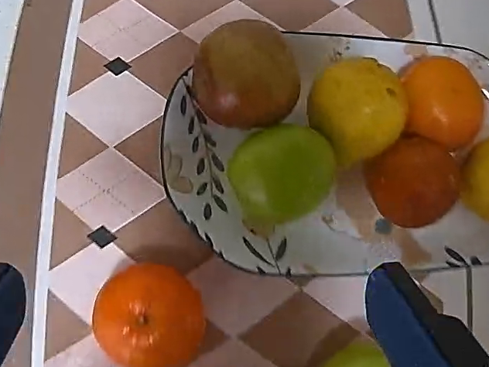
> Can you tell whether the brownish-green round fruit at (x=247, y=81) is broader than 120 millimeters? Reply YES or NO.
NO.
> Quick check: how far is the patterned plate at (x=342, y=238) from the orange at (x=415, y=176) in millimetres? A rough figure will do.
Around 61 millimeters.
